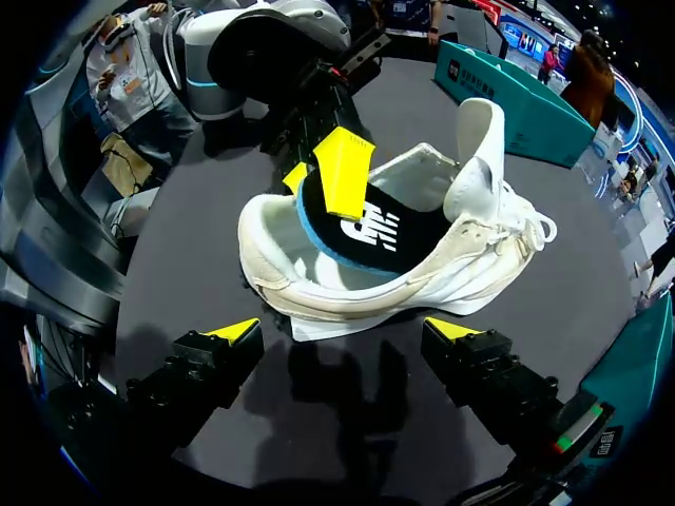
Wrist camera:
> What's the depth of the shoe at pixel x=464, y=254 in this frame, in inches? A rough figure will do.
4 in
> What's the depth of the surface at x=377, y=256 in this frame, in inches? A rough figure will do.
4 in
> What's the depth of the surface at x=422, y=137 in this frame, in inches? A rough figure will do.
13 in
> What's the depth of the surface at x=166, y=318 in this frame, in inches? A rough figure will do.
7 in
